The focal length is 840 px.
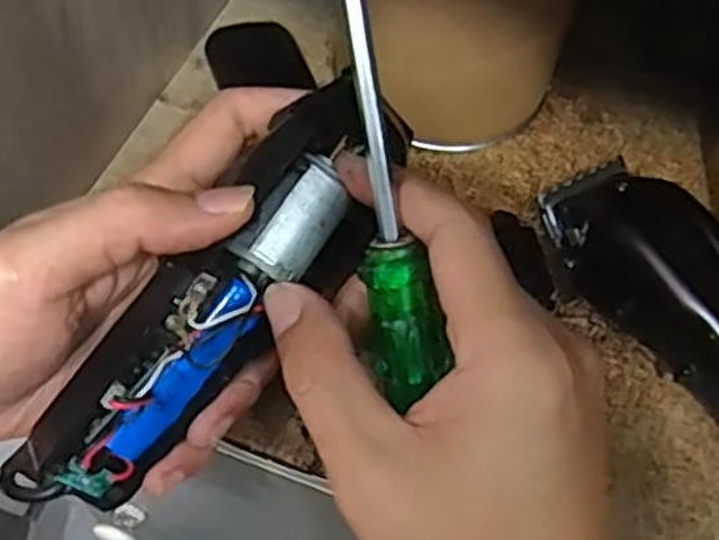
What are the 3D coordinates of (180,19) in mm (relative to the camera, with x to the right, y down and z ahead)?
(-81, -113, 382)

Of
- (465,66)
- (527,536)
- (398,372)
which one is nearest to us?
(527,536)

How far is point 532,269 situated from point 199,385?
138 millimetres

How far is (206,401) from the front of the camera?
0.904 feet

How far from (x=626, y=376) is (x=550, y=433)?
123 mm

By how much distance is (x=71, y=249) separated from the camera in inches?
9.07

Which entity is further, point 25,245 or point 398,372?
point 398,372

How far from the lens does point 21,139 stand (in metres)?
0.301

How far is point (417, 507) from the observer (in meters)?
0.225

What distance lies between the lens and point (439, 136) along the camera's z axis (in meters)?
0.372

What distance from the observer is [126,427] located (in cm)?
26.7

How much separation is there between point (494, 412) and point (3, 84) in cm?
19.1

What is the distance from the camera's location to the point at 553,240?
0.349 m

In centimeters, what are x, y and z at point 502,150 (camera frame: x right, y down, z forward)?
(6.5, -5.5, 38.6)

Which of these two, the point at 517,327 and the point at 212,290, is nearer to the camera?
the point at 517,327

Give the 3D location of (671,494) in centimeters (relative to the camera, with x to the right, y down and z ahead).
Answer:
(11.1, 8.0, 30.0)

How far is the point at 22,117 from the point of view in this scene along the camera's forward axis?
11.71 inches

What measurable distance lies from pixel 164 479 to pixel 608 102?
0.881ft

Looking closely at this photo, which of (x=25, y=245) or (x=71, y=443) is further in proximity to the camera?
(x=71, y=443)

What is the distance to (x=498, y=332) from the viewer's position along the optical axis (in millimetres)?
223

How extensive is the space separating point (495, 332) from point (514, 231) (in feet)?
0.419

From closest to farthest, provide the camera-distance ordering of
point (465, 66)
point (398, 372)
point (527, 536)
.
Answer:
point (527, 536) < point (398, 372) < point (465, 66)

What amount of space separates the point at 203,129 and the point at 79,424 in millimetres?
99
